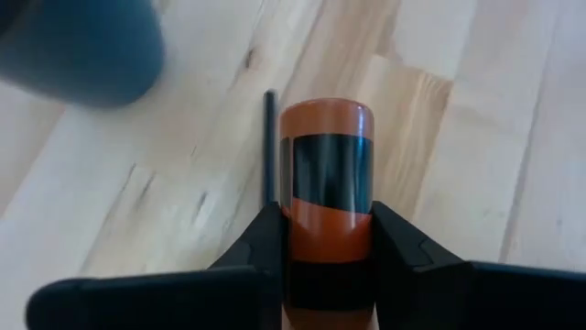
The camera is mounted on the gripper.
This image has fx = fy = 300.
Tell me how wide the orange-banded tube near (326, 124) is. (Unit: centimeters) approx. 2.7 cm
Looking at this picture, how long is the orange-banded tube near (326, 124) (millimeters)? approx. 62 mm
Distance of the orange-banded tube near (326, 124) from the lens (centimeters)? approx. 9.0 cm
